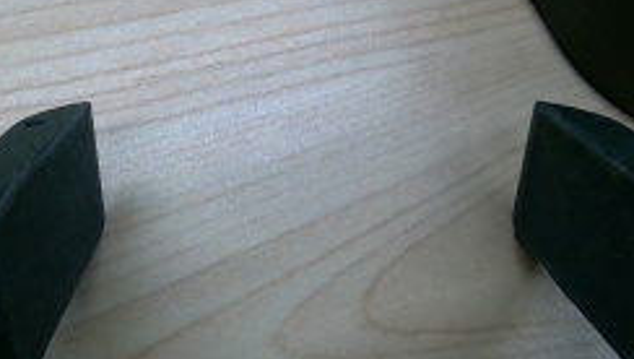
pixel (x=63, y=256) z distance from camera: 77 mm.
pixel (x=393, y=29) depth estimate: 120 mm.
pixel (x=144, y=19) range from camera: 116 mm.
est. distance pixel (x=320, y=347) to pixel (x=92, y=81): 67 mm.
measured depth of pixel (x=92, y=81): 109 mm.
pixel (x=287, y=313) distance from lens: 96 mm.
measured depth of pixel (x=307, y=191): 105 mm.
